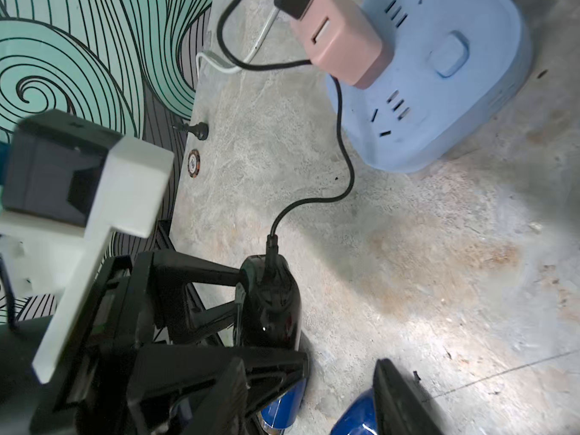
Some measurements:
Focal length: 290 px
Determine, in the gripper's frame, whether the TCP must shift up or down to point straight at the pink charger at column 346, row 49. Up
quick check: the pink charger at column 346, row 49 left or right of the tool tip Right
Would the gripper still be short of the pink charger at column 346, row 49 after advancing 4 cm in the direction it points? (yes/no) Yes
